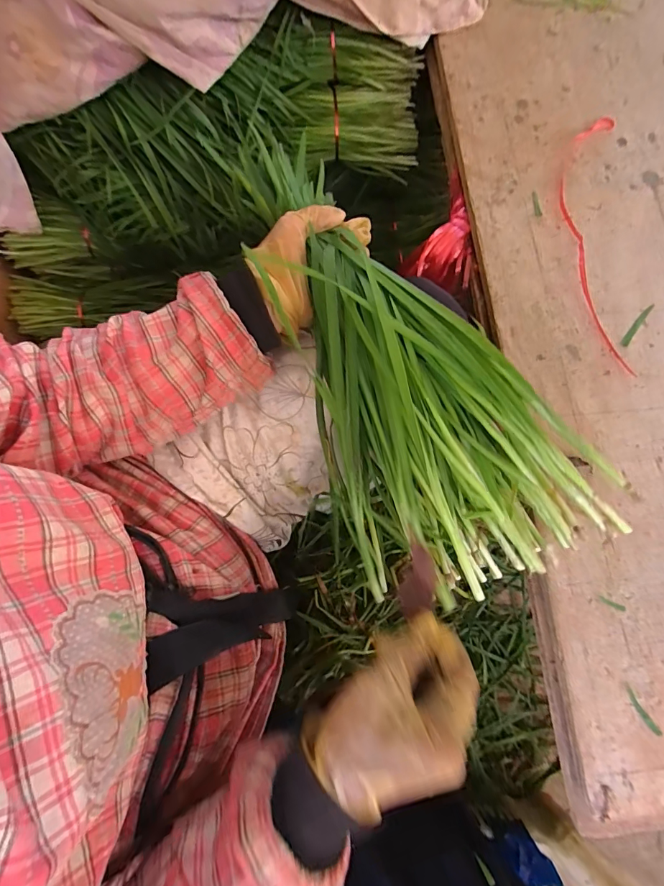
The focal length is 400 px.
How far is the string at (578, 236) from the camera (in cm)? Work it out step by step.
Edges: (602, 117), (622, 369)
Physical span ≈ 25.8 cm
Span in pixels = √((622 - 602)² + (369 - 117)²) = 253 px
Distance = focal length × physical span / span in pixels = 400 × 25.8 / 253 = 40.8 cm
